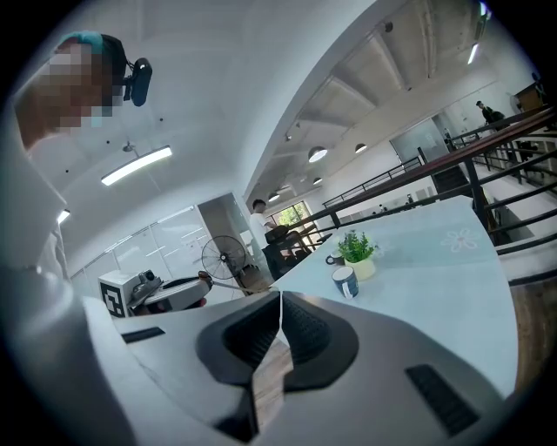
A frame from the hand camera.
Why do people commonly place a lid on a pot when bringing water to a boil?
A lid traps heat, so the water boils sooner.
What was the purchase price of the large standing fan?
The photo cannot show that.
Tell me the distance from the viewpoint to the point @ (345, 281). A rough figure will do. Spell it out.
thirty-eight centimetres
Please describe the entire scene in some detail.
A wide-angle view from a gripper shows a pale tabletop holding a small green potted plant and a mug, with a black railing running alongside. A person wearing a head-mounted device stands at the left, and a large fan and another person are visible farther back. The room has white walls, a white ceiling and several lights.
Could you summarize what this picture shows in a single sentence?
A dark two-jawed gripper is positioned before a pale table with a potted plant and a mug in a bright, white-walled indoor space.
